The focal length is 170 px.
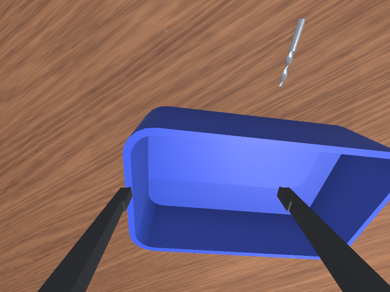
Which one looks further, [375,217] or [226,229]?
[375,217]

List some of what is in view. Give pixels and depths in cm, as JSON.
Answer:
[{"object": "bin", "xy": [246, 181], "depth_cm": 24.5}]

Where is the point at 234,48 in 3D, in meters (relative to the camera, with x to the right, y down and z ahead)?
(0.040, -0.098, 0.171)

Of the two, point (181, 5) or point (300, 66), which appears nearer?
point (181, 5)

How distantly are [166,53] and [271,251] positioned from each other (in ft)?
0.876

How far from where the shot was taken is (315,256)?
8.64 inches

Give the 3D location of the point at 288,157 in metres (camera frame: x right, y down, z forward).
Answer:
(0.126, 0.016, 0.228)

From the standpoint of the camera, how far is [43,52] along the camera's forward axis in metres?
0.170

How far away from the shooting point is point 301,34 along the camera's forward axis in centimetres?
16.6

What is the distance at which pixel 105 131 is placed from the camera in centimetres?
20.9

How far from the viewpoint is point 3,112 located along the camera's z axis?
0.643 ft

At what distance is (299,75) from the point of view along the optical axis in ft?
0.602

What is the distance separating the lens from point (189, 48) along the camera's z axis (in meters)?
0.170

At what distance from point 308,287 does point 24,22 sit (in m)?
0.661

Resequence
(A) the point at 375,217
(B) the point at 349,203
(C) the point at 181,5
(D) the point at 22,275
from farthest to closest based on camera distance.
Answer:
(D) the point at 22,275 > (A) the point at 375,217 > (B) the point at 349,203 > (C) the point at 181,5

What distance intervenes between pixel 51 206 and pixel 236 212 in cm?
28.9

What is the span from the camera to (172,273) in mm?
359

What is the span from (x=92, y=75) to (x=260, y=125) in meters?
0.184
